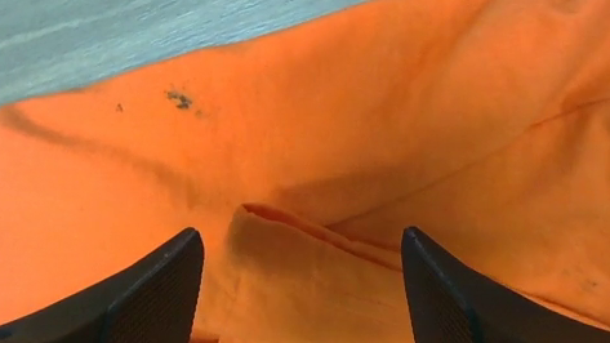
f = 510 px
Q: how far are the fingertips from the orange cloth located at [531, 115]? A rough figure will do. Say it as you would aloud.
Seven centimetres

